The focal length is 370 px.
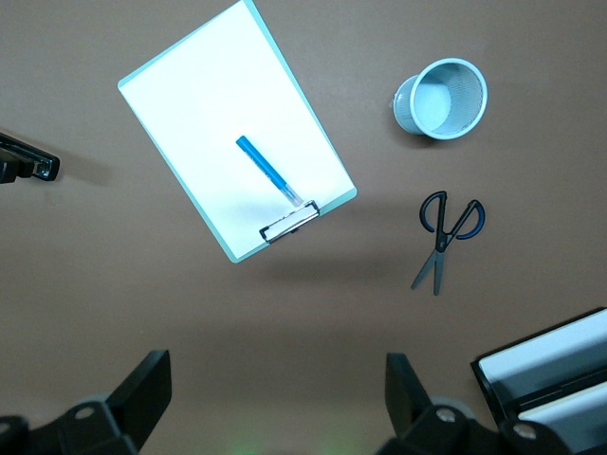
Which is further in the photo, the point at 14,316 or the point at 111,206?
the point at 14,316

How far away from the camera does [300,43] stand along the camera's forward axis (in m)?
0.500

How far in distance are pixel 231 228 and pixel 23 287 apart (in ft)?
1.178

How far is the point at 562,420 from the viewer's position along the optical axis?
482 millimetres

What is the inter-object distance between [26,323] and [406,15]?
755 mm

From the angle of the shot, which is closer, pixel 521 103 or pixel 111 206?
pixel 521 103

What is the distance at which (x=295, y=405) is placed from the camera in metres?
0.632

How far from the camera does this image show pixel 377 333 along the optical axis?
0.598m

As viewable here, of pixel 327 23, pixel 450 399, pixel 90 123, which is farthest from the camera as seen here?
pixel 450 399

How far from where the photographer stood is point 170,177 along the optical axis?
0.545 metres

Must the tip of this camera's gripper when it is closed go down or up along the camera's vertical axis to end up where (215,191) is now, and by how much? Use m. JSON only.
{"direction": "up", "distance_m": 0.115}

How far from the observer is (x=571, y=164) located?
531mm

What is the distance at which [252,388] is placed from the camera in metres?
0.626

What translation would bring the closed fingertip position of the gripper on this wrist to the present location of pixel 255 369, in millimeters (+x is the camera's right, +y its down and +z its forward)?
(-74, 177, 453)

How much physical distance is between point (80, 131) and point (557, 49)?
2.233ft

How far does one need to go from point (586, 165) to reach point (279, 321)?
519mm

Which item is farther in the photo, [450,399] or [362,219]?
[450,399]

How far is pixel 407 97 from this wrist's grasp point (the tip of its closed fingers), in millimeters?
376

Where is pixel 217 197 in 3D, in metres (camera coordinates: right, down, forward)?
(-0.132, -0.047, 0.549)

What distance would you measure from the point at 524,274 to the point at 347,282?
278mm

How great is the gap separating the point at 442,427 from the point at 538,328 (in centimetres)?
60.6

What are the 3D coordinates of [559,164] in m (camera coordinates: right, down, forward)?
(0.370, -0.095, 0.531)

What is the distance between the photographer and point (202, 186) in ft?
1.791

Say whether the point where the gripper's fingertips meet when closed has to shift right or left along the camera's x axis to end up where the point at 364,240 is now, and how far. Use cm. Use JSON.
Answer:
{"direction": "right", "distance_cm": 10.1}

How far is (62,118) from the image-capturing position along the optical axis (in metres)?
0.526

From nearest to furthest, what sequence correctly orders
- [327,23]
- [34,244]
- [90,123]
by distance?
[327,23] → [90,123] → [34,244]

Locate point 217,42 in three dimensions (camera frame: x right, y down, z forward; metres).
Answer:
(-0.121, -0.256, 0.499)
